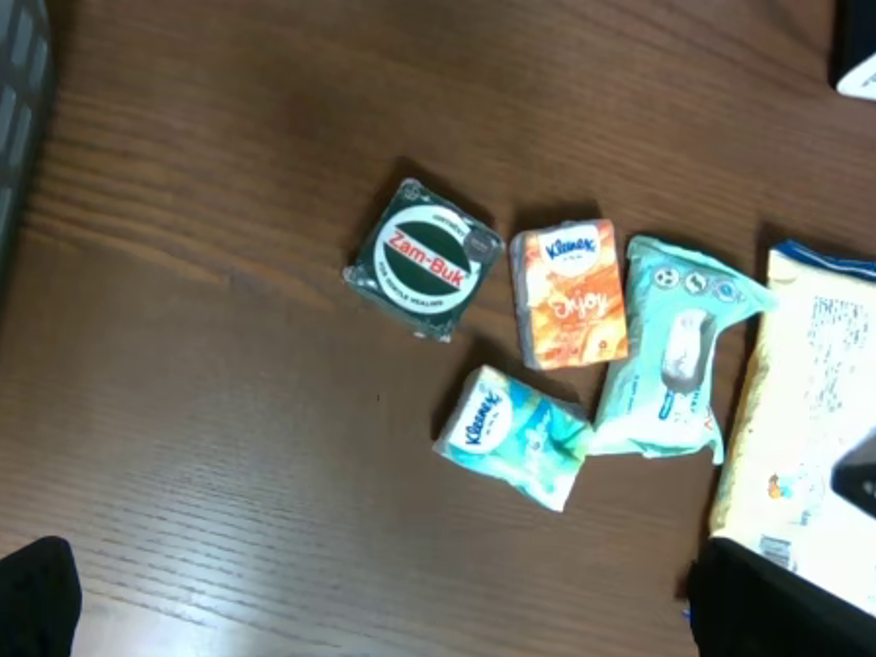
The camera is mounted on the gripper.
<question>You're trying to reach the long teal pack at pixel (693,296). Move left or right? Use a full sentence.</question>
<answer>Aligning the TCP with the long teal pack at pixel (693,296) requires a shift to the right.</answer>
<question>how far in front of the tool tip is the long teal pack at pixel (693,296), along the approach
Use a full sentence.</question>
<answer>To be level with the long teal pack at pixel (693,296), the gripper must still advance 244 millimeters.</answer>
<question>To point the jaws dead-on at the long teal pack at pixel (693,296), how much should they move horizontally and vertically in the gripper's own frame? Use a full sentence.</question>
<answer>The in-plane displacement from the gripper axis to the long teal pack at pixel (693,296) amounts to 167 millimeters right and 48 millimeters down.</answer>
